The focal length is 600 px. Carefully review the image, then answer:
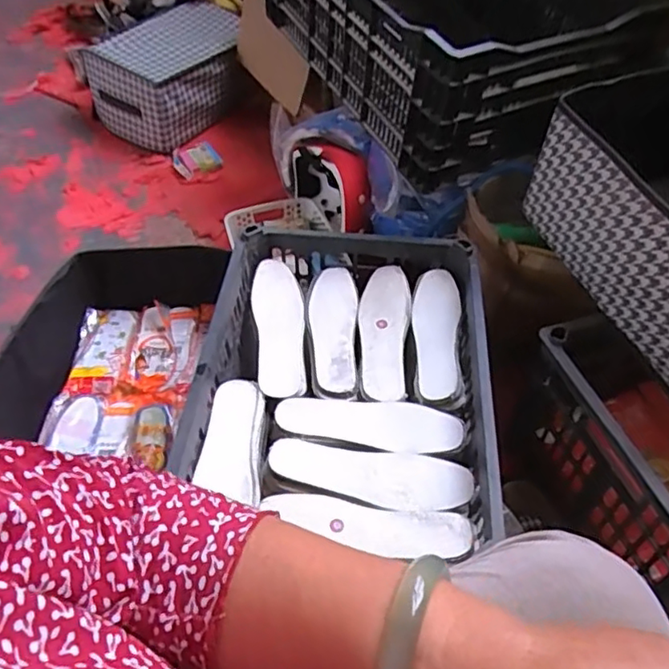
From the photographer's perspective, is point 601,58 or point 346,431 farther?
point 601,58

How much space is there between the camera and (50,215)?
1.371 m

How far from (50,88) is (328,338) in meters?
1.543

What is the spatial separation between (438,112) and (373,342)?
1.077 feet

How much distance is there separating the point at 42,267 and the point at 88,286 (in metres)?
0.437

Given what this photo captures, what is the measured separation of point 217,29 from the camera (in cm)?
155.3

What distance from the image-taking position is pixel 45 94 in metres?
1.854

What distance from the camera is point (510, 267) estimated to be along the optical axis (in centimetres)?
88.4

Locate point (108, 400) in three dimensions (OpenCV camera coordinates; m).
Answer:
(-0.360, 0.106, 0.963)

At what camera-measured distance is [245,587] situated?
268 mm

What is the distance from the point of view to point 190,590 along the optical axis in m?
0.275

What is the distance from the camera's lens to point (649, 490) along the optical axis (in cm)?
64.9

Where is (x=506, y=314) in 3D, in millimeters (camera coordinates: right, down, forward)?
(267, -30, 936)

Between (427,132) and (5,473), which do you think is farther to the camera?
(427,132)

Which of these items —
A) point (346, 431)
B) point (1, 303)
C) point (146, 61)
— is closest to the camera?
point (346, 431)

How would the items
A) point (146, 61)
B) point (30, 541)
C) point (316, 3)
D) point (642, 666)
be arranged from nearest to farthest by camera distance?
point (642, 666), point (30, 541), point (316, 3), point (146, 61)

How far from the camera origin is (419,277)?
0.898 m

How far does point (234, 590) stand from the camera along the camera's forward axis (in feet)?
0.880

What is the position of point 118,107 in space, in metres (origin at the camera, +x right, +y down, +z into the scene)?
(-0.538, -0.564, 1.504)

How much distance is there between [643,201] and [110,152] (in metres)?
1.339

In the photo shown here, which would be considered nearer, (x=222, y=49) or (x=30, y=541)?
(x=30, y=541)

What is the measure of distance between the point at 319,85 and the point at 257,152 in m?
0.250

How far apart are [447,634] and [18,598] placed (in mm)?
155
